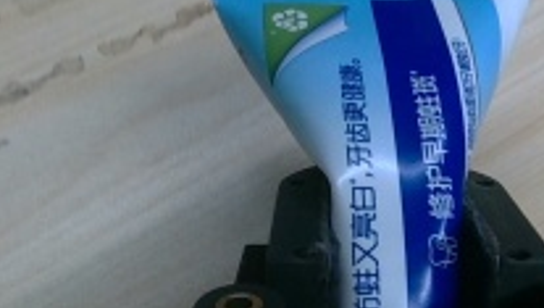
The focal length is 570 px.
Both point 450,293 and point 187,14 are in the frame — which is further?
point 187,14

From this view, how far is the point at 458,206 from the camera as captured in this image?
3.17 inches

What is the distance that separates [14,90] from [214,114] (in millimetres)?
51

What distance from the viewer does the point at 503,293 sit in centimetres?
7.2

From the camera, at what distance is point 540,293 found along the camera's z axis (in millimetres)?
71

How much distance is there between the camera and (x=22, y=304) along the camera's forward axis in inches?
5.40

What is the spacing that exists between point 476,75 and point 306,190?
0.033 metres

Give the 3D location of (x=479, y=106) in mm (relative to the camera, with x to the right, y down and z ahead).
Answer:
(31, -7, 83)

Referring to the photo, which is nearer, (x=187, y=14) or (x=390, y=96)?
(x=390, y=96)

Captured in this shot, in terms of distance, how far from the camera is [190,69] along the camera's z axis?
0.510ft

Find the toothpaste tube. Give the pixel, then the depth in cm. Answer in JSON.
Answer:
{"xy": [398, 188], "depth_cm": 8.0}

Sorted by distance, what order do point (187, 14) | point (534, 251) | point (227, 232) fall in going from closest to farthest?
point (534, 251)
point (227, 232)
point (187, 14)

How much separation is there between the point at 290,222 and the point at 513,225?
0.033m

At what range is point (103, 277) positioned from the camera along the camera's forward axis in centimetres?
13.8

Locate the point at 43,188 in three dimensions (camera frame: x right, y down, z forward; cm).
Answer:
(-5.5, 0.9, 14.6)

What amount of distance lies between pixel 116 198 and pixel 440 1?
9.3cm

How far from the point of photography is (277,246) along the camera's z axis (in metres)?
0.079

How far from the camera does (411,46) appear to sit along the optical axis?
8.4cm
